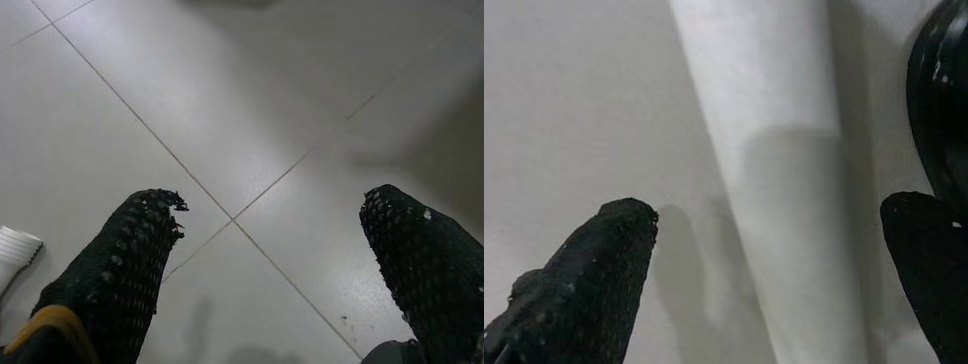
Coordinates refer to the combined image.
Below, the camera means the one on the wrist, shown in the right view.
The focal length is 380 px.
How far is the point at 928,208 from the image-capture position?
0.265 feet

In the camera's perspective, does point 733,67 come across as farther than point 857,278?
No

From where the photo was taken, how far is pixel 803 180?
9.6 centimetres

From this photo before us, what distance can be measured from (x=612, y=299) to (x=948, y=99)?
9.5 cm

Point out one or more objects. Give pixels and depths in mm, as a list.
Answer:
- white tapered post [767,141]: 92 mm

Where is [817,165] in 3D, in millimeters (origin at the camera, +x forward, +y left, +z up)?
(96, -24, 4)

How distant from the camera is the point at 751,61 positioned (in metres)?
0.085

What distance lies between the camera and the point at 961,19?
90 millimetres

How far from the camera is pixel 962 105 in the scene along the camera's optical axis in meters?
0.098

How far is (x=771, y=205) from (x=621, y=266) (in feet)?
0.133

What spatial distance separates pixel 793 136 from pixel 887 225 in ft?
0.101

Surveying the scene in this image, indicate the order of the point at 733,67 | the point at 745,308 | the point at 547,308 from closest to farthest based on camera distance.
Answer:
1. the point at 547,308
2. the point at 733,67
3. the point at 745,308

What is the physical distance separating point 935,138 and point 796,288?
58mm

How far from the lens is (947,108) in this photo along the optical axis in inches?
3.88

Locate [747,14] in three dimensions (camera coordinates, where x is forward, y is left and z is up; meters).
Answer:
(0.080, -0.005, 0.036)

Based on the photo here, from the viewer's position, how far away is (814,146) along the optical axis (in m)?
0.094

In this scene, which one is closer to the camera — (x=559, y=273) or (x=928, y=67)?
(x=559, y=273)

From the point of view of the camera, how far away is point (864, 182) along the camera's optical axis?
0.119 m
